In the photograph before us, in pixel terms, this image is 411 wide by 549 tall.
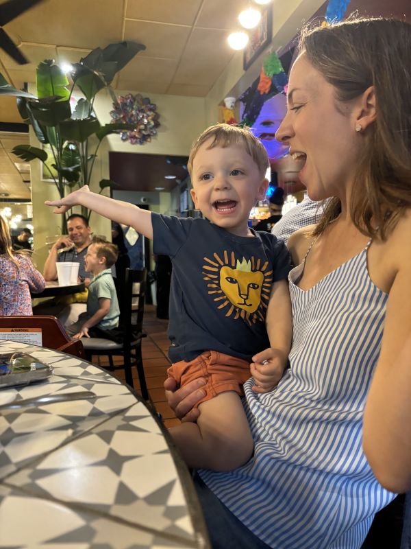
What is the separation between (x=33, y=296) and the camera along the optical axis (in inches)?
109

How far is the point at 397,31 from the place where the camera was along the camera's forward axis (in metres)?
0.79

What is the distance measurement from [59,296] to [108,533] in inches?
134

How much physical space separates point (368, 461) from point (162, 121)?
6.11 m

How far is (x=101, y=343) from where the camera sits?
111 inches

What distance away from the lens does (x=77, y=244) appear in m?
4.23

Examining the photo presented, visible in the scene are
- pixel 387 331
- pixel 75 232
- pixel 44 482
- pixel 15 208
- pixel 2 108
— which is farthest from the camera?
pixel 15 208

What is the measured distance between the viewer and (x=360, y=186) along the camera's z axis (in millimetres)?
776

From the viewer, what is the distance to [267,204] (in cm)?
554

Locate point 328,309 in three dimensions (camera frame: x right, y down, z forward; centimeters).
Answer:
(23, 7, 75)

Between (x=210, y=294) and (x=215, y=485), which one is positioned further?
(x=210, y=294)

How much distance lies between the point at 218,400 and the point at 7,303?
2.11m

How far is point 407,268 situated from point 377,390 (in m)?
0.19

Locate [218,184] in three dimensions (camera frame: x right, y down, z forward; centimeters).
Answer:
(4, -26, 116)

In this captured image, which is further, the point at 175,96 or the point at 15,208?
the point at 15,208

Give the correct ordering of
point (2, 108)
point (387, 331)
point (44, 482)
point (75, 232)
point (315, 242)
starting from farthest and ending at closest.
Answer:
1. point (2, 108)
2. point (75, 232)
3. point (315, 242)
4. point (387, 331)
5. point (44, 482)

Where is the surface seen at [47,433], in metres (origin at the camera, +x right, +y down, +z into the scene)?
(-0.17, 0.17, 0.44)

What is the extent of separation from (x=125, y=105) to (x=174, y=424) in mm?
4788

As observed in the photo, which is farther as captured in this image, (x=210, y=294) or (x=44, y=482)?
(x=210, y=294)

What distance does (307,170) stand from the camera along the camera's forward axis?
2.91 ft

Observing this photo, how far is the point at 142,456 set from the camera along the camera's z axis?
0.38 meters

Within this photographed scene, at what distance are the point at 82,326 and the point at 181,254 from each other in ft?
7.17

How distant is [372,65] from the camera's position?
0.77 m
